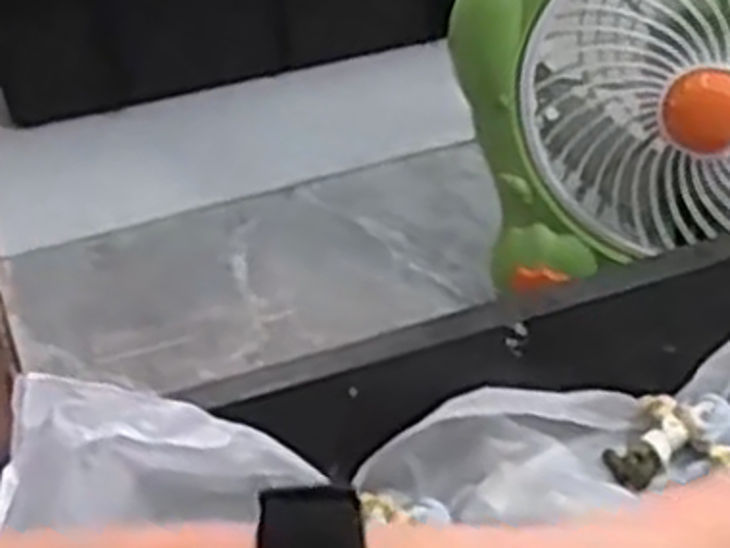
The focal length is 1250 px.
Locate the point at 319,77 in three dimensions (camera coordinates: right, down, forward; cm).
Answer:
(-3.4, -14.3, 90.8)

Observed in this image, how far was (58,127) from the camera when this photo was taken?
882 millimetres

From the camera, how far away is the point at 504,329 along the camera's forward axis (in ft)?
1.772

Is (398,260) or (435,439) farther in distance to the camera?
(398,260)

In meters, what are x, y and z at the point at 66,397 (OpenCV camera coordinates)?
(-0.111, 0.045, 0.465)

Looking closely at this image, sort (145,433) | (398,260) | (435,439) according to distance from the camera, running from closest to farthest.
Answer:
(145,433) → (435,439) → (398,260)

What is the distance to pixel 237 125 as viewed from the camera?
2.911 ft

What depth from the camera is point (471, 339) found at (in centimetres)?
53.6

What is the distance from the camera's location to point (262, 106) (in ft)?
2.932

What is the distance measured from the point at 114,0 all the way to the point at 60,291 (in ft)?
0.748

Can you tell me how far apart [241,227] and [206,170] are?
0.400 feet

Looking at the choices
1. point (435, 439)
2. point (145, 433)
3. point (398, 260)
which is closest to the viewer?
point (145, 433)

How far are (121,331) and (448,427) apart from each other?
8.93 inches

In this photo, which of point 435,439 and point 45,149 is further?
point 45,149

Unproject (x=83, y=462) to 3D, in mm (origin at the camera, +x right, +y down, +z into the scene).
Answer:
(-102, 67, 452)

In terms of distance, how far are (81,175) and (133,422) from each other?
43.8 centimetres

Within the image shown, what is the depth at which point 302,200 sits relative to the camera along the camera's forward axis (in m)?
0.787

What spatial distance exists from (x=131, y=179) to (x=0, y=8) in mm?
147

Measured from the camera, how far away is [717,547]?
247mm

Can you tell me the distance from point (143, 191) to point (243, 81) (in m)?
0.111

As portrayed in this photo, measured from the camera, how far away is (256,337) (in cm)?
68.8

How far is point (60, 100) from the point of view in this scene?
0.871 meters
